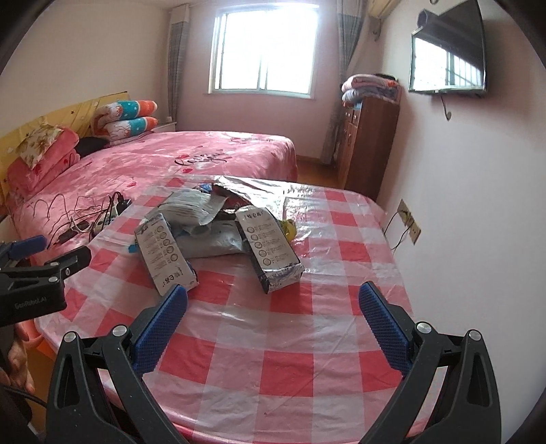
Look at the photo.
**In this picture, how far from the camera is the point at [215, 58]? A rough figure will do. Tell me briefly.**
215 cm from the camera.

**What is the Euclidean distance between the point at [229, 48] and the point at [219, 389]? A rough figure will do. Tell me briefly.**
About 331 cm apart.

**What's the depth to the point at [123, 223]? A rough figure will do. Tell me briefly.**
Roughly 39 cm.

